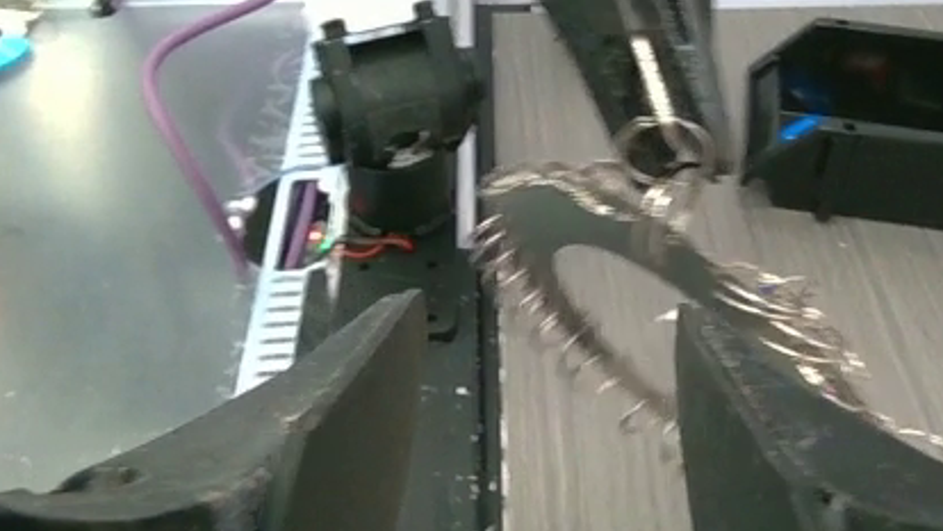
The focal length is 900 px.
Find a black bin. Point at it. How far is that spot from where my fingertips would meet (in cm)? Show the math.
Where the fingertips would meet: at (544, 323), depth ≈ 14.9 cm
Black bin: at (864, 137), depth ≈ 51.9 cm
Ahead = object depth − fingertip depth = 51.9 − 14.9 = 37.0 cm
Right of the fingertips ≈ 17.9 cm
Down from the fingertips ≈ -6.3 cm
Distance = √(ahead² + right² + down²) = √(37.0² + 17.9² + (-6.3)²) = 41.6 cm
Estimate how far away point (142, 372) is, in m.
0.482
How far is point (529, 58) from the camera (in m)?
0.694
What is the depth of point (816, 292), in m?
0.533
